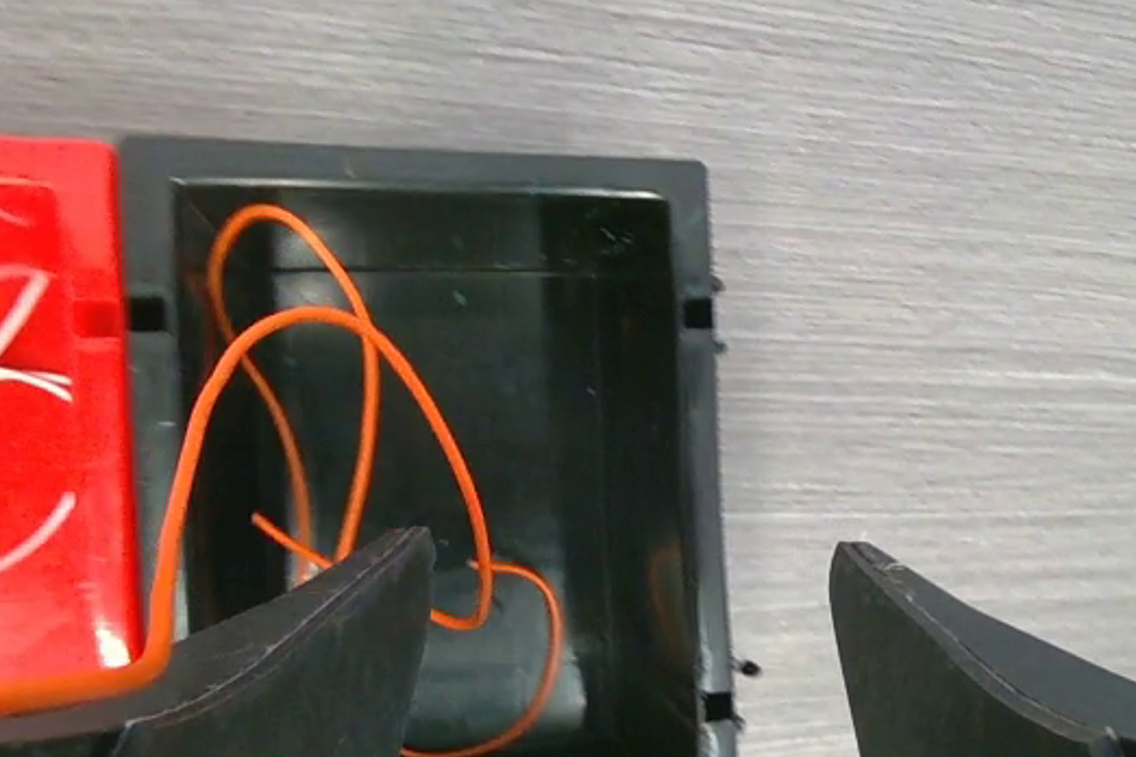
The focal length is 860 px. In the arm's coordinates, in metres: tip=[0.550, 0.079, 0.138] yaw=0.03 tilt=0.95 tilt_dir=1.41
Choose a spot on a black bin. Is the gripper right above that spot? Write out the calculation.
Black bin: at (693, 438)
Going straight down, the gripper lands at: (539, 532)
Error right in the picture ≈ 0.024 m
Error up in the picture ≈ 0.024 m
Picture right, in the arm's axes = (cos(yaw), sin(yaw)) = (cos(0.03), sin(0.03)) = (1.000, 0.030)
Picture up, in the arm's axes = (-sin(yaw), cos(yaw)) = (-0.030, 1.000)
Move = error right · picture right + error up · picture up = 0.024 · (1.000, 0.030) + 0.024 · (-0.030, 1.000) = (0.023, 0.025) m
Goal = tip + move = (0.550, 0.079) + (0.023, 0.025) = (0.573, 0.104) m
Distance to move = √(0.023² + 0.025²) = 0.034 m
Lined up (within 0.02 m)? 0.034 ≥ 0.02, so no
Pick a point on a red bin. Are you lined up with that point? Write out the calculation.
Red bin: at (29, 370)
Going straight down, the gripper lands at: (539, 532)
Error right in the picture ≈ -0.136 m
Error up in the picture ≈ 0.044 m
Picture right, in the arm's axes = (cos(yaw), sin(yaw)) = (cos(0.03), sin(0.03)) = (1.000, 0.030)
Picture up, in the arm's axes = (-sin(yaw), cos(yaw)) = (-0.030, 1.000)
Move = error right · picture right + error up · picture up = -0.136 · (1.000, 0.030) + 0.044 · (-0.030, 1.000) = (-0.137, 0.040) m
Goal = tip + move = (0.550, 0.079) + (-0.137, 0.040) = (0.413, 0.119) m
Distance to move = √((-0.137)² + 0.040²) = 0.143 m
Lined up (within 0.02 m)? 0.143 ≥ 0.02, so no
